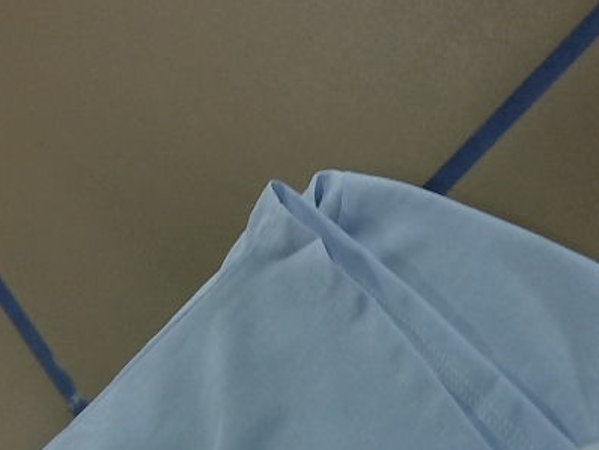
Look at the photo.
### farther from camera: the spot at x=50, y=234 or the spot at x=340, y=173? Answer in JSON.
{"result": "spot at x=50, y=234"}

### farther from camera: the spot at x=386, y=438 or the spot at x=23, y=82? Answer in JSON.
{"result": "spot at x=23, y=82"}

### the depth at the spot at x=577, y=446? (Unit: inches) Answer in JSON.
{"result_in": 10.4}

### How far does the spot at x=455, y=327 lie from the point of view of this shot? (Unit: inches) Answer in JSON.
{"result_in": 11.4}

